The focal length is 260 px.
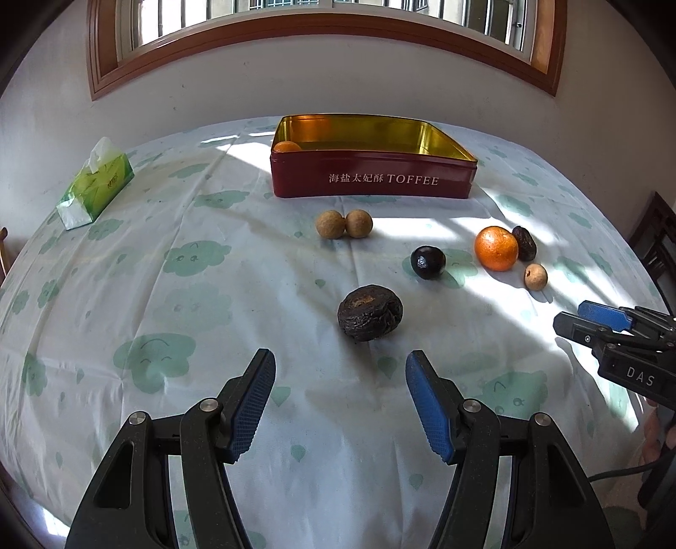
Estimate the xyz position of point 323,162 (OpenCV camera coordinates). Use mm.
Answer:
(-15, -121, 234)

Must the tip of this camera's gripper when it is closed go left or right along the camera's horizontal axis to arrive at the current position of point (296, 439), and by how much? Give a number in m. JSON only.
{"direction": "left", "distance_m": 0.022}

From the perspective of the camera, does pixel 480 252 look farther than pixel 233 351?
Yes

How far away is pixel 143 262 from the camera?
0.194 meters

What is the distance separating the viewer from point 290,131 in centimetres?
35.1

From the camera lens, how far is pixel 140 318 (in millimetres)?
156

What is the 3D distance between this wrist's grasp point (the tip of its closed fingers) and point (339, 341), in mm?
25

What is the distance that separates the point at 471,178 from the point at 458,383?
23.8 cm

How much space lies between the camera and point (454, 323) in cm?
16.7

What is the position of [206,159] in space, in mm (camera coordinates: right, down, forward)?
(-212, -201, 341)

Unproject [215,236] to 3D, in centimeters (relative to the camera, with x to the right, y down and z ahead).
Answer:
(-11.3, -4.5, 21.6)

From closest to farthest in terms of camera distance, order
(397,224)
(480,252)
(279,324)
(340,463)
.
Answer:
1. (340,463)
2. (279,324)
3. (480,252)
4. (397,224)

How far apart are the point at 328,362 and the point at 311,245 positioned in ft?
0.338

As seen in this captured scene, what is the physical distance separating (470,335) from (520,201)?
0.269m

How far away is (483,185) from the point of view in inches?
12.36

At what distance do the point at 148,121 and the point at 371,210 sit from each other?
795mm

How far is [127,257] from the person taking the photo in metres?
0.198

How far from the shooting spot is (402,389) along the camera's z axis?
137 millimetres

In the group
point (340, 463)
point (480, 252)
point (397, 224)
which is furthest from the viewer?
point (397, 224)

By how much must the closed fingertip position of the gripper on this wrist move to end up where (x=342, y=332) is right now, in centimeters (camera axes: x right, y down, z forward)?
(0.2, -0.6, 2.9)

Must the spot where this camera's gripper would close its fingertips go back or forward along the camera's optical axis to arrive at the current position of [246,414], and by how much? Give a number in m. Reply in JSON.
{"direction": "back", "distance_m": 0.052}

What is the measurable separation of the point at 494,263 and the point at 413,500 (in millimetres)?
185

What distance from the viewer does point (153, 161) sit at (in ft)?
1.207

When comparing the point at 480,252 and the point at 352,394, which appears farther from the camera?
the point at 480,252

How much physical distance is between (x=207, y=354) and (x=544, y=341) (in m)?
0.245

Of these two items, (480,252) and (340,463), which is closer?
(340,463)

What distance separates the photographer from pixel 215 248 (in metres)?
0.206
